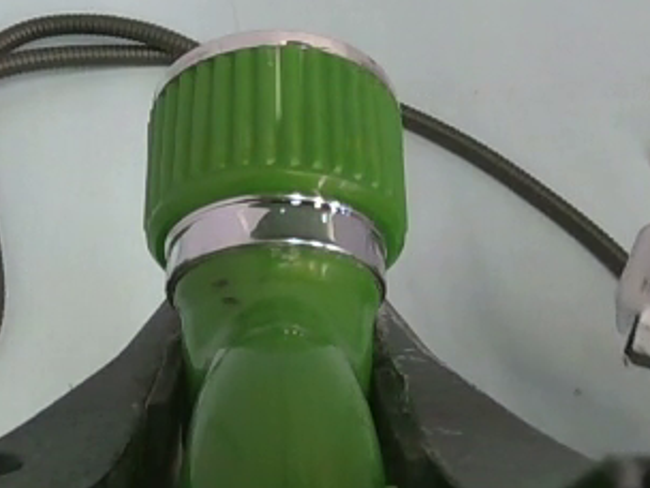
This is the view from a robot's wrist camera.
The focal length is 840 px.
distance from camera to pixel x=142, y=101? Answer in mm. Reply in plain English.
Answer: 516 mm or so.
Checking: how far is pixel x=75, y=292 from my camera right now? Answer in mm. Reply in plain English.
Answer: Depth: 444 mm.
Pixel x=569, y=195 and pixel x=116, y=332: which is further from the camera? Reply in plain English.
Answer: Pixel x=569, y=195 is more distant.
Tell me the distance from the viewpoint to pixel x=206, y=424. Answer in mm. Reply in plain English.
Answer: Looks like 90 mm.
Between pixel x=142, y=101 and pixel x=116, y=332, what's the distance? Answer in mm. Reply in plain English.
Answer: About 157 mm.
